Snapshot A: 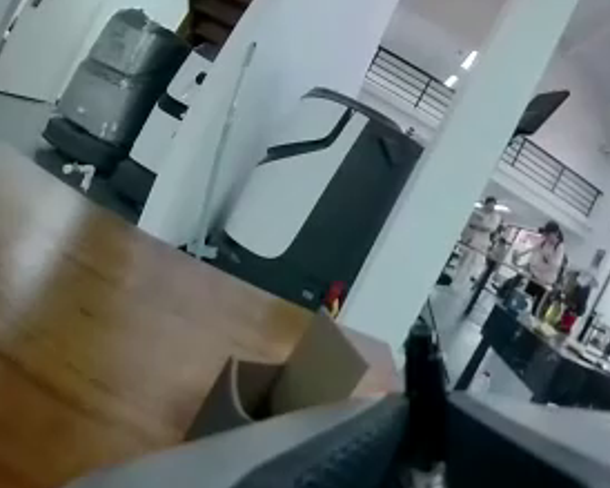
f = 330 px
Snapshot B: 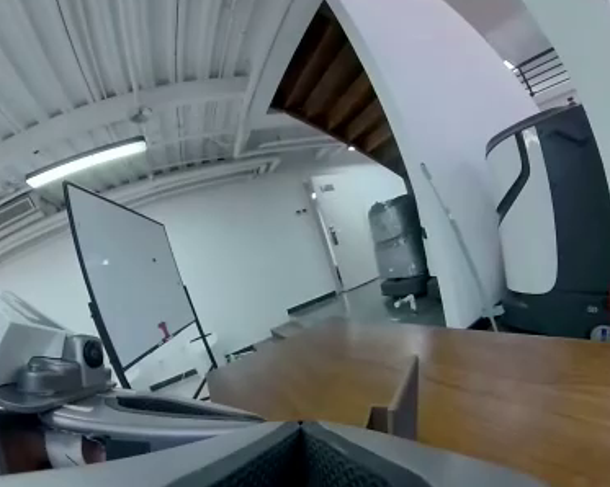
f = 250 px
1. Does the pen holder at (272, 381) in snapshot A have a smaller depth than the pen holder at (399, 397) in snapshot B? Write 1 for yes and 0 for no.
0
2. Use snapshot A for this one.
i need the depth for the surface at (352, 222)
143 cm
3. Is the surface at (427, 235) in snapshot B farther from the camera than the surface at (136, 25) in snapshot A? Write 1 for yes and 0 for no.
0
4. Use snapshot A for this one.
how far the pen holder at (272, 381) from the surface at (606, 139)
729 cm
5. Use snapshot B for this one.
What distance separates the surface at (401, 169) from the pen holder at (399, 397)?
345 cm
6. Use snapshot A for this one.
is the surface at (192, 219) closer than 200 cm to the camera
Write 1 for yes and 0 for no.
1
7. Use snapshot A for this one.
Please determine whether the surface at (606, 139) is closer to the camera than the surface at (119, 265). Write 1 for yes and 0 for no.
0
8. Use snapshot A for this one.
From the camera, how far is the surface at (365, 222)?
142 cm
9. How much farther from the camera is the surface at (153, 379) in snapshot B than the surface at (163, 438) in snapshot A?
242 cm
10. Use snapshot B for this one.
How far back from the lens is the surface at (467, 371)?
36 cm
